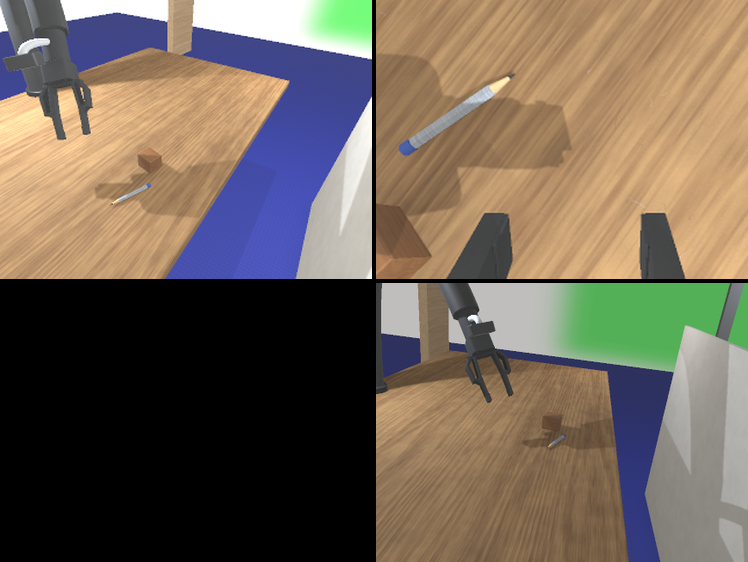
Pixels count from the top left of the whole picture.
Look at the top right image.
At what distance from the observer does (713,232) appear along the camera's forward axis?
9.11 inches

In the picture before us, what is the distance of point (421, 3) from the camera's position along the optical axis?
1.150ft

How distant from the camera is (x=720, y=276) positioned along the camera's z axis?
0.737 feet

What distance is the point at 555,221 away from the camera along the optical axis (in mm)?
266

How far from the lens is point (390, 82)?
34.0cm

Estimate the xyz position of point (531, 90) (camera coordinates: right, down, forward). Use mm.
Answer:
(-21, -35, 296)

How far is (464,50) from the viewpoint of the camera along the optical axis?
324 mm

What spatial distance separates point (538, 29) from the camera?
0.307 m

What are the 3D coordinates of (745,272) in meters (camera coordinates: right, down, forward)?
(0.103, 0.075, 0.221)

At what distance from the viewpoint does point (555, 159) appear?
0.907 feet

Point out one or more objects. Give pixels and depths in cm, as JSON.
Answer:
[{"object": "pencil", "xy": [452, 116], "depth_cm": 30.1}]
